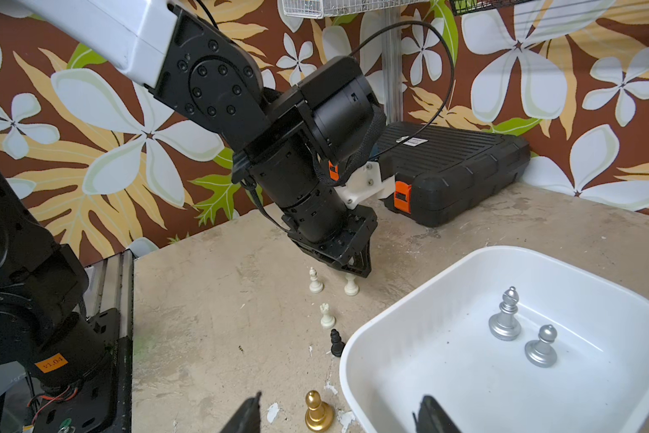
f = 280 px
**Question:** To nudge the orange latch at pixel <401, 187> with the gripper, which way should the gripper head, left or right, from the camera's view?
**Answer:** right

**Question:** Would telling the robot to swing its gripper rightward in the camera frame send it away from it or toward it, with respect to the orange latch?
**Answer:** toward it

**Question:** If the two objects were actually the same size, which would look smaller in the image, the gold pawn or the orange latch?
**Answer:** the orange latch

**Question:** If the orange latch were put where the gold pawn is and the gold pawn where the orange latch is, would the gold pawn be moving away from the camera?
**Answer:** yes

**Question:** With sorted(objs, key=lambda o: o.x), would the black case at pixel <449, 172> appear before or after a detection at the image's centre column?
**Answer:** after

